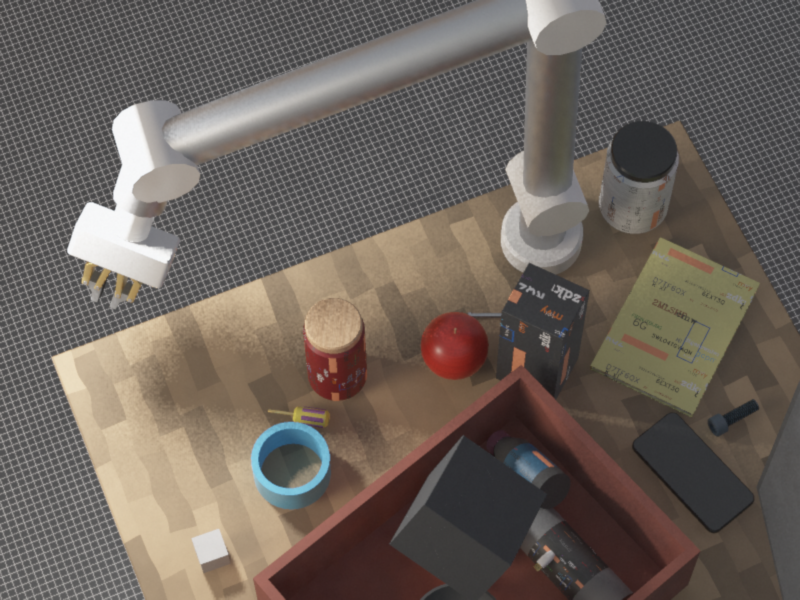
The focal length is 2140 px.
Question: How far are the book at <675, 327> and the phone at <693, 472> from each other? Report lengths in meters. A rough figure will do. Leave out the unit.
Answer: 0.2

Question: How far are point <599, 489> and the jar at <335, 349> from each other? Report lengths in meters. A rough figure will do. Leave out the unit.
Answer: 0.4

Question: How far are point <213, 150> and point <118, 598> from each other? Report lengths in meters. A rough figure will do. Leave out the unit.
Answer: 1.3

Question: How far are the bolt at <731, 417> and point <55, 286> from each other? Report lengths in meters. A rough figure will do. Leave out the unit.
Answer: 1.5

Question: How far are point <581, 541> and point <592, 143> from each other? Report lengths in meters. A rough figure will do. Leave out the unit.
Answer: 1.4

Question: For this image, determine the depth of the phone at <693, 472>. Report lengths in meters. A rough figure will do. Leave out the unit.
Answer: 2.5

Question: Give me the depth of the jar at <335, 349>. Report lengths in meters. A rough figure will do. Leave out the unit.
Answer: 2.5

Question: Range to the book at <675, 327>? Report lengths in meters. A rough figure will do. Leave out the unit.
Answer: 2.6

